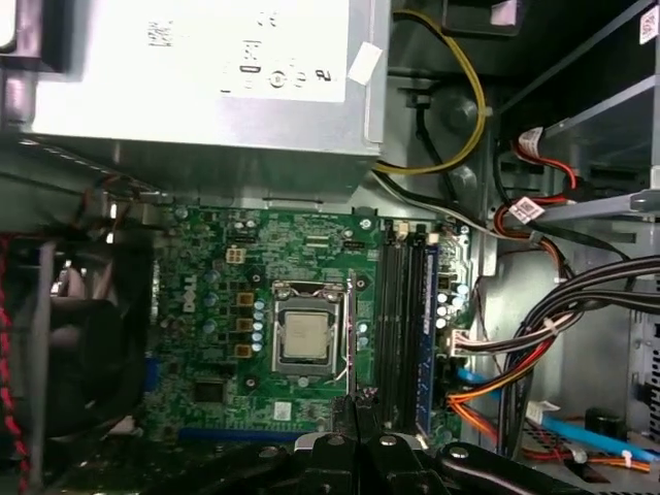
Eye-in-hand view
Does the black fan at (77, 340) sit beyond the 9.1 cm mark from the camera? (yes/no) yes
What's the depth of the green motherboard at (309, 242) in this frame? The depth of the green motherboard at (309, 242) is 29.5 cm.
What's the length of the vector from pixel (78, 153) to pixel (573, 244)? The actual distance between pixel (78, 153) and pixel (573, 244) is close to 28.1 cm.
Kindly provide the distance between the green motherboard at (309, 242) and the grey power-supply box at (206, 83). A string stretched from the green motherboard at (309, 242) to the grey power-supply box at (206, 83) would measure 15.8 cm.
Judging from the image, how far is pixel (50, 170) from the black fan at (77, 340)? The direct distance between pixel (50, 170) and the black fan at (77, 340) works out to 8.2 cm.
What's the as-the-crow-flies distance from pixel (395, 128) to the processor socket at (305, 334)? The distance of pixel (395, 128) from the processor socket at (305, 334) is about 16.7 cm.
